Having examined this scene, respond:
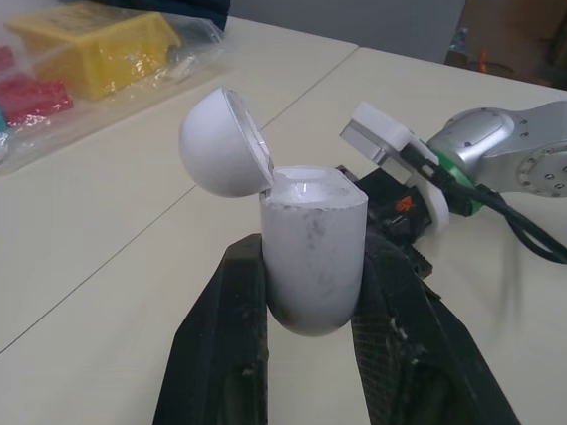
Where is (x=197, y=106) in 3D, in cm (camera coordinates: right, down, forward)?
(-1.7, -2.1, 7.5)

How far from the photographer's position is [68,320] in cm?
25.2

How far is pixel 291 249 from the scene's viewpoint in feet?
0.236

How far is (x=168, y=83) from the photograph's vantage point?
1.691 ft

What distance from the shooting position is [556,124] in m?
0.258

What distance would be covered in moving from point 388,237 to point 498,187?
0.322 ft

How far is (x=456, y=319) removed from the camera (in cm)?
6.7

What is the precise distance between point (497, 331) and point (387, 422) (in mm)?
239

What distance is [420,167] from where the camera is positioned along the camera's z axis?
23.6 cm

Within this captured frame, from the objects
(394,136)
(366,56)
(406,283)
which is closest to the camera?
(406,283)

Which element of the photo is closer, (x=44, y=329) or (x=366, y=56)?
(x=44, y=329)

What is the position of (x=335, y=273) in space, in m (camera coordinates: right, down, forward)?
(0.009, 0.011, 0.073)

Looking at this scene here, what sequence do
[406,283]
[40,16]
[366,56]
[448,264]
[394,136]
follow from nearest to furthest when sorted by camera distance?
[406,283]
[394,136]
[448,264]
[40,16]
[366,56]

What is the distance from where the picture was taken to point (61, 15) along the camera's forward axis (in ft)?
1.603

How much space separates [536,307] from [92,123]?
46.0cm

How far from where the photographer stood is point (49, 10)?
1.640ft

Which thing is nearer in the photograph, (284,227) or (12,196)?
(284,227)

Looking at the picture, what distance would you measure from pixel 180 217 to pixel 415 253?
191 millimetres

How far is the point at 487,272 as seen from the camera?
0.299 meters

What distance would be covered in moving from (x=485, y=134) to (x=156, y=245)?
25.6cm

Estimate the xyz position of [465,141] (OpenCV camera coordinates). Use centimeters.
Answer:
(12.7, -4.9, 27.5)

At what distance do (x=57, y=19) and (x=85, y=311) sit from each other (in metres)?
0.405
